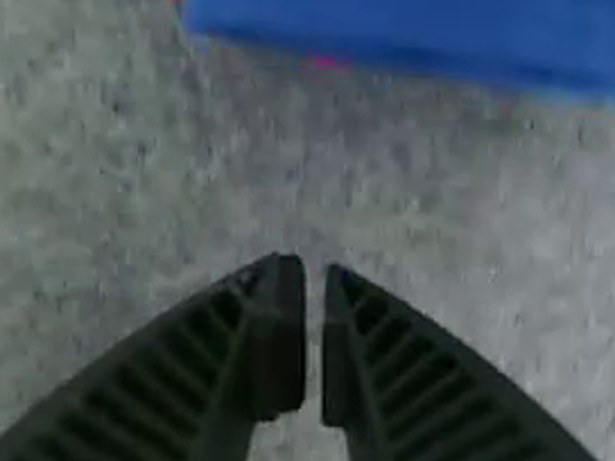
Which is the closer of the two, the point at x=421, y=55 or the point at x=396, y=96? point at x=421, y=55
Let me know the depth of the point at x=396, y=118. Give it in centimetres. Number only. 28.2
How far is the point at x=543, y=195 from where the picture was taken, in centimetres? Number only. 29.2
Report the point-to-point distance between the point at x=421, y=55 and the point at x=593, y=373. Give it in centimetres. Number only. 12.8
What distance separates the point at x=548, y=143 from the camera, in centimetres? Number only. 29.0
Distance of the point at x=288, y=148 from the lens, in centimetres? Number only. 27.9
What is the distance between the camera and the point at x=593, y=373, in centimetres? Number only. 30.2
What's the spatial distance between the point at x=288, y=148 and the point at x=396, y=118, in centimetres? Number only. 3.2
